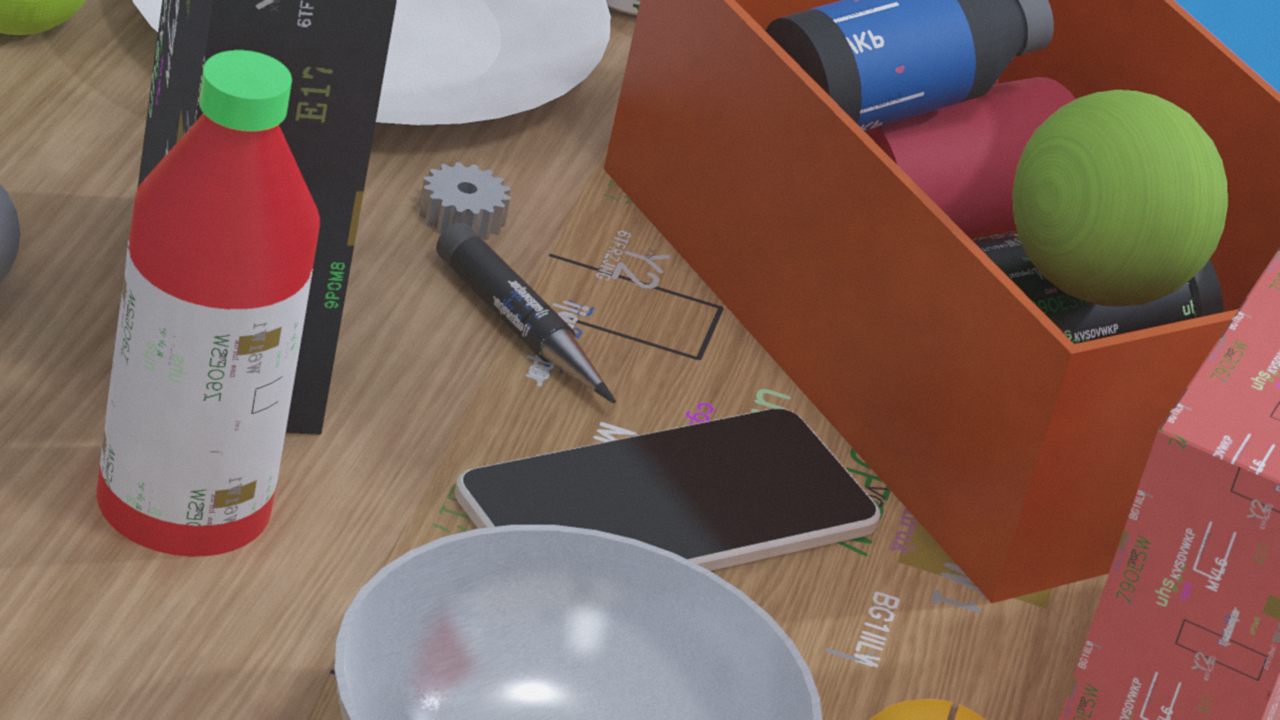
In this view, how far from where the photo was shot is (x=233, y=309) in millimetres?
1274

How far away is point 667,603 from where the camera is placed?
1.303 meters

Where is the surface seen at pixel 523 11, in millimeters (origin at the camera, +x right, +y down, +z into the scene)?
(-53, -158, 1673)

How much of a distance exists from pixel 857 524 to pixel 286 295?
260mm

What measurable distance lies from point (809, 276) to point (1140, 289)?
14.3 centimetres

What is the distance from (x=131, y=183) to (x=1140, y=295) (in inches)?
16.56

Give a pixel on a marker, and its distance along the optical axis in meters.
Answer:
(517, 304), 1.476 meters

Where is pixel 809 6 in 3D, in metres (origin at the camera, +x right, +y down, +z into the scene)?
(0.073, -0.153, 1.593)

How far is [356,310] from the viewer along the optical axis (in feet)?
4.852

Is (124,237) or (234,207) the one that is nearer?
(234,207)

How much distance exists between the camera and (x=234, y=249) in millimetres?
1261

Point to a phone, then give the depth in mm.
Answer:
(686, 490), 1410 mm

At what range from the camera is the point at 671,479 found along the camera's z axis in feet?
4.640

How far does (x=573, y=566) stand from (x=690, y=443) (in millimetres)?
143

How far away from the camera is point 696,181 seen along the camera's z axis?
1532 mm

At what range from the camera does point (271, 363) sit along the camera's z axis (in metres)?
1.298

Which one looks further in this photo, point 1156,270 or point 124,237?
point 124,237

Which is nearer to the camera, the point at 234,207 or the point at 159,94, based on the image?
the point at 234,207

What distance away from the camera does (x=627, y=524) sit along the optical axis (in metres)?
1.387
